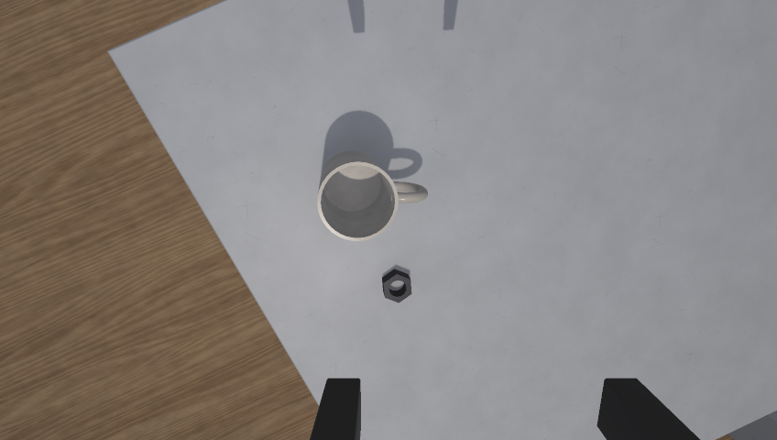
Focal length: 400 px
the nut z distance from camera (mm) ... 474
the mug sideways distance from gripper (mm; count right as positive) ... -51
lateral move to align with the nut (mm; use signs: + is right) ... -8
